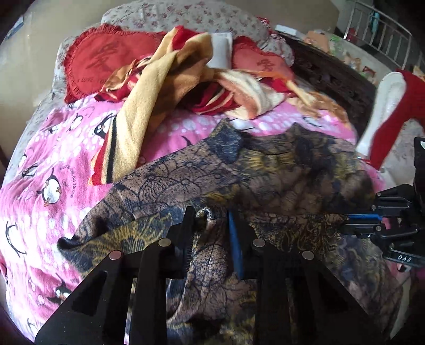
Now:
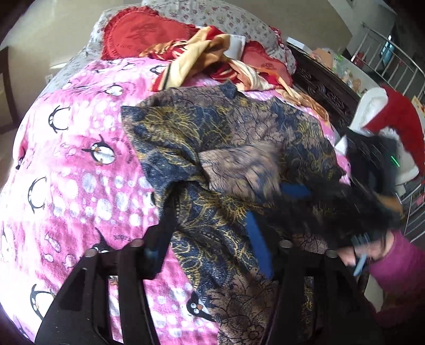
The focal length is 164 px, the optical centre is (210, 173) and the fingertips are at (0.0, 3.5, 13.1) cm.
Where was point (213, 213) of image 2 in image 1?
out of view
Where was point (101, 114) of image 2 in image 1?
[46, 243]
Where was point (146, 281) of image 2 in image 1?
out of view
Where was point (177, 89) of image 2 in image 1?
[127, 185]
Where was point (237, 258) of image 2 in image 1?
out of view
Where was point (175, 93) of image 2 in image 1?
[124, 199]
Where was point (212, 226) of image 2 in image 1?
out of view
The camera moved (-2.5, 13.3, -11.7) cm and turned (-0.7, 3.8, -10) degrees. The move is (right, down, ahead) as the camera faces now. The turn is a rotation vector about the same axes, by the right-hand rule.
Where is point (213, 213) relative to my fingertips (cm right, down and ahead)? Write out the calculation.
Match in image 1: out of view, so can't triangulate
Estimated depth ≈ 19.2 cm
Right of the camera = (x - centre x) · depth / focal length = (213 - 210) · 19.2 / 164 = 0.4 cm
Down from the camera = (y - centre y) · depth / focal length = (213 - 173) · 19.2 / 164 = 4.7 cm
Offset = (right, down, depth) - fingertips = (0.4, 4.7, 19.2) - (0.0, 3.5, 13.1) = (0.4, 1.2, 6.1) cm
Between the fingers? no
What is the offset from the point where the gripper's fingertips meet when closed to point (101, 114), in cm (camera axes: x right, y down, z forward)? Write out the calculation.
Match in image 1: (46, 243)
Lens distortion: too large to triangulate
Estimated depth ≈ 20.0 cm
Right of the camera ≈ -16.7 cm
Down from the camera ≈ -9.2 cm
Offset = (right, down, depth) - fingertips = (-16.7, -9.2, 20.0) - (0.0, 3.5, 13.1) = (-16.7, -12.7, 6.9) cm
Between the fingers? no
